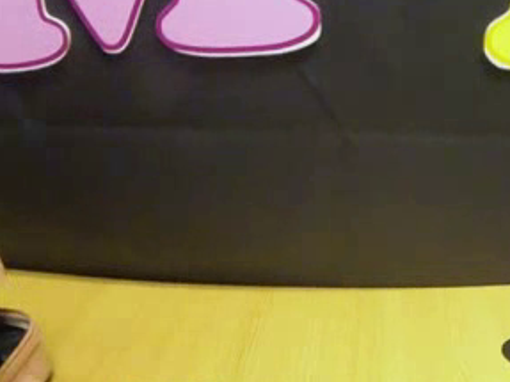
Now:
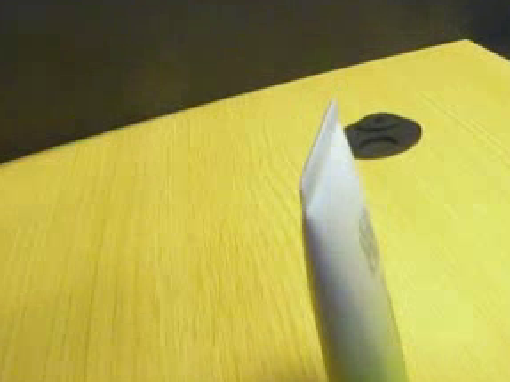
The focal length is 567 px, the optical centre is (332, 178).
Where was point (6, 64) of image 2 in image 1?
[306, 235]
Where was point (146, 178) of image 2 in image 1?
[382, 336]
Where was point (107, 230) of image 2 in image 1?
[356, 366]
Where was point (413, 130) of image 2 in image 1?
out of view
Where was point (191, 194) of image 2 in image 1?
[409, 357]
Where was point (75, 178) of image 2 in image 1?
[333, 320]
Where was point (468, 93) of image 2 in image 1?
out of view
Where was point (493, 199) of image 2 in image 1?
out of view
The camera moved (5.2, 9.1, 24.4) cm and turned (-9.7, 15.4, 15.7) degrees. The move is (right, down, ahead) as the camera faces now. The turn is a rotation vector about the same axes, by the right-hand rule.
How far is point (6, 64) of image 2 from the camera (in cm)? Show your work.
Match in image 1: (306, 235)
Lens distortion: too large to triangulate
Depth by eye ≈ 36.1 cm
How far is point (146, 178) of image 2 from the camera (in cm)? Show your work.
Match in image 1: (382, 336)
Lens distortion: too large to triangulate
Depth by eye ≈ 35.5 cm
